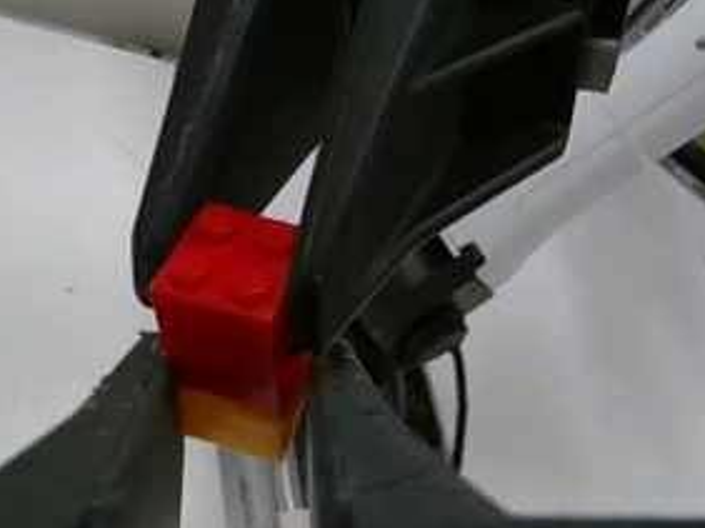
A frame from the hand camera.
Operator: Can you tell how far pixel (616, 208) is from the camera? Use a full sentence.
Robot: The camera is separated from pixel (616, 208) by 36.6 inches.
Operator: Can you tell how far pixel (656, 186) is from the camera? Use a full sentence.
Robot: The camera is separated from pixel (656, 186) by 39.3 inches.
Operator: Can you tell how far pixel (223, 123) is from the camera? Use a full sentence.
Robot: The camera is separated from pixel (223, 123) by 5.1 inches.
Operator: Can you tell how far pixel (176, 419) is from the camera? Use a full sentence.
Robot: The camera is separated from pixel (176, 419) by 5.5 inches.
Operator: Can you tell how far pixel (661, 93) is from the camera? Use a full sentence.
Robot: The camera is separated from pixel (661, 93) by 19.0 inches.
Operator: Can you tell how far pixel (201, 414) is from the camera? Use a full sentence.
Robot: The camera is separated from pixel (201, 414) by 5.3 inches.
